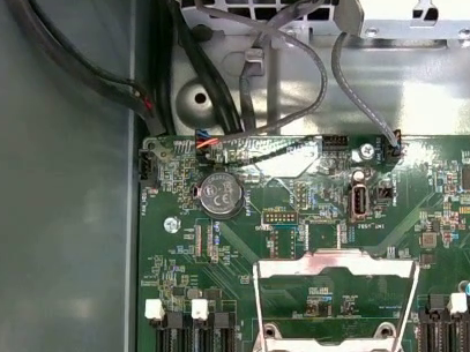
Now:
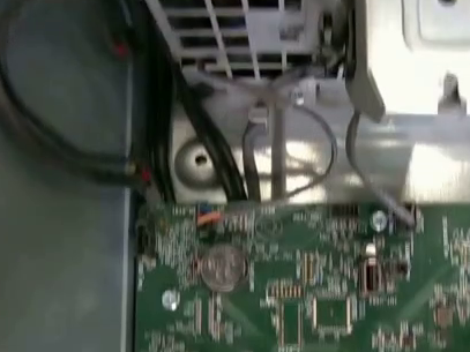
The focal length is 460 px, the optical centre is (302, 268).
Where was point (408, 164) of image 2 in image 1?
[397, 101]
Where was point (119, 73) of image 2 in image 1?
[123, 9]
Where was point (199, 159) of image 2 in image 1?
[198, 98]
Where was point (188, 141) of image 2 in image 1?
[188, 81]
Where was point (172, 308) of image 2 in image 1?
[173, 233]
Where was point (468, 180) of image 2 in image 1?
[453, 117]
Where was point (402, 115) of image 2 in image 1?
[380, 23]
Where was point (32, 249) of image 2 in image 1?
[46, 146]
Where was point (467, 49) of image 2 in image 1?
out of view
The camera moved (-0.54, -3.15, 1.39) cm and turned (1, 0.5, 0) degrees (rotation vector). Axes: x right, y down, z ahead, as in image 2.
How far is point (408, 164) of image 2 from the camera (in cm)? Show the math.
In image 1: (397, 101)
Lens distortion: small
Corrected for the turn = (397, 101) rotated by (-1, -0.5, 0) degrees = (392, 110)
Parallax in y = 110 - 164 = -54 px
Pixels from centre = 110 - 268 = -158 px
Depth = (focal length * move down - pixels from centre * move ahead) / parallax = (460 * (-3.15) - (-158) * 1.39) / (-54) = (-1449 - (-219.62)) / (-54) = -1229.38 / (-54) = 22.8 cm
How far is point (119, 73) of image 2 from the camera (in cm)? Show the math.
In image 1: (123, 9)
Lens distortion: small
Corrected for the turn = (123, 9) rotated by (-1, -0.5, 0) degrees = (120, 19)
Parallax in y = 19 - 73 = -54 px
Pixels from centre = 19 - 268 = -249 px
Depth = (focal length * move down - pixels from centre * move ahead) / parallax = (460 * (-3.15) - (-249) * 1.39) / (-54) = (-1449 - (-346.11)) / (-54) = -1102.89 / (-54) = 20.4 cm
